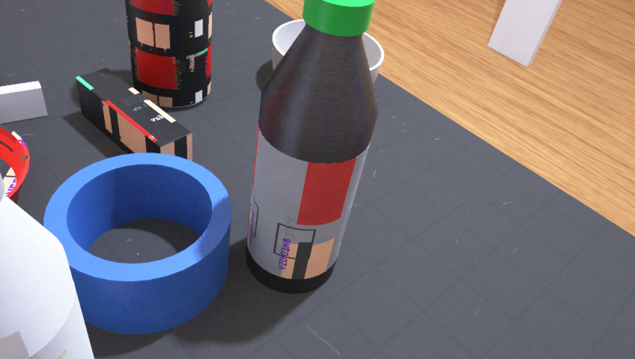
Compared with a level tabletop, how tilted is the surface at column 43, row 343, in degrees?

89

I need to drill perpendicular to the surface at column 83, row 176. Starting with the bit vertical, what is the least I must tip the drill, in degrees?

0

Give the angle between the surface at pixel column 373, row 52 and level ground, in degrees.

85

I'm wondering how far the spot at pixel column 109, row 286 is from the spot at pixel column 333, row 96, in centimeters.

14

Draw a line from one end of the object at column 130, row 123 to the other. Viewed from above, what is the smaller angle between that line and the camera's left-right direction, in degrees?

41

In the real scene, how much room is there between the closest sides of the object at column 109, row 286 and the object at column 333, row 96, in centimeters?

1

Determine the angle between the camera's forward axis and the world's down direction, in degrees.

49

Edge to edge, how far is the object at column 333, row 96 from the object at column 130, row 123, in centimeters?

8

